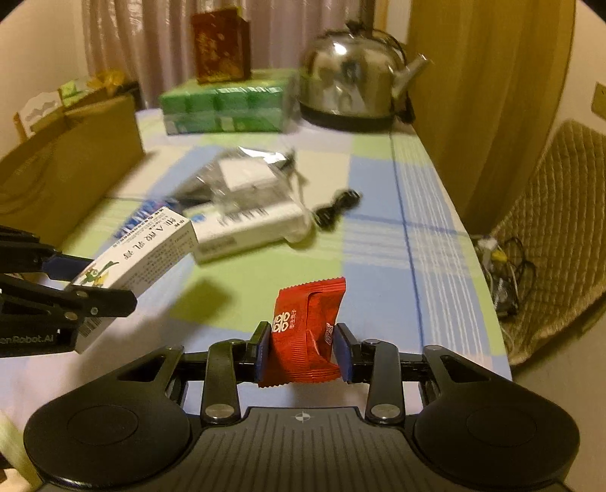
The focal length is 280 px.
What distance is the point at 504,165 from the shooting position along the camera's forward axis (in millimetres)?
660

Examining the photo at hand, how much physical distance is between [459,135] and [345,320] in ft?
2.273

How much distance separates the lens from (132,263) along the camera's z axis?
0.560 feet

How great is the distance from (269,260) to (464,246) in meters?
0.237

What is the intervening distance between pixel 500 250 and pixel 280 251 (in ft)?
2.357

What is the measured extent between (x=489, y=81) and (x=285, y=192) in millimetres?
675

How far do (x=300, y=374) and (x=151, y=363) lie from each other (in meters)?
0.063

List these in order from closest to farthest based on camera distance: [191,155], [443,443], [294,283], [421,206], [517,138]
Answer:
[443,443]
[294,283]
[421,206]
[191,155]
[517,138]

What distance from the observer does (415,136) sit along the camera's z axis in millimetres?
544

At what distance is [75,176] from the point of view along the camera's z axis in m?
0.304

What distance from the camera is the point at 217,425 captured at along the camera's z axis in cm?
5.3

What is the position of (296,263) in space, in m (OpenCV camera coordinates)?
(-0.003, 0.000, 0.287)

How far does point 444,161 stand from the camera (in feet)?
2.310

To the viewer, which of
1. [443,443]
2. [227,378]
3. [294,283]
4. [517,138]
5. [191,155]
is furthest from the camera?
[517,138]

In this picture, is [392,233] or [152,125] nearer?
[392,233]

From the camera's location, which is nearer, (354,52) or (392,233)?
(392,233)

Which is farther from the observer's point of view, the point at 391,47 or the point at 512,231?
the point at 512,231

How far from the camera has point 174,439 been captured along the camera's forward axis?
0.045m

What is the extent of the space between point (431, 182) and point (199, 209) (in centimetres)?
35.0

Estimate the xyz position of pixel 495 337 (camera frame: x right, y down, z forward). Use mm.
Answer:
(189, 71, 222)

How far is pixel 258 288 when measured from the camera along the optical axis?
0.863 ft

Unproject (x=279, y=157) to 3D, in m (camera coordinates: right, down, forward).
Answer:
(-0.026, -0.138, 0.351)

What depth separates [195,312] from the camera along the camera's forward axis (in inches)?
9.56
